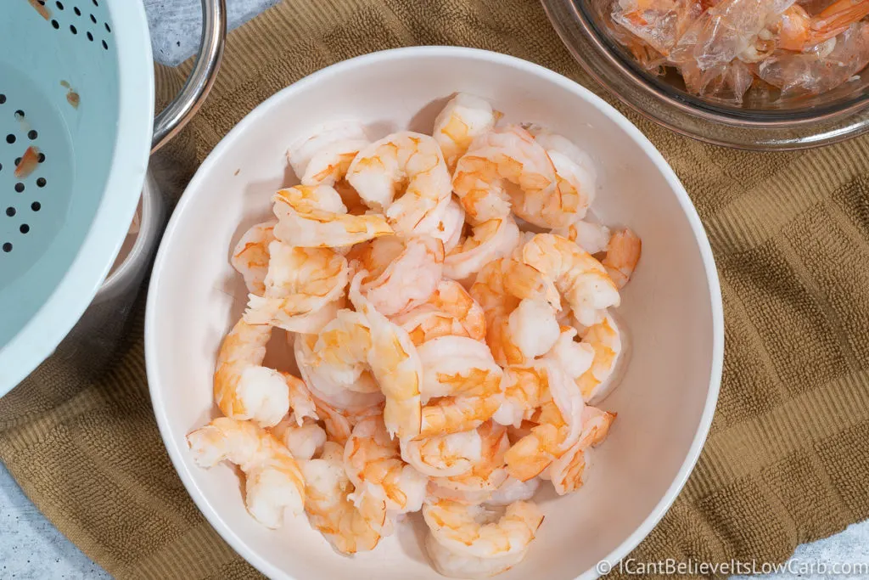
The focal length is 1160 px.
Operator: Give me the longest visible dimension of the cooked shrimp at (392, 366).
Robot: Around 0.059 meters long.
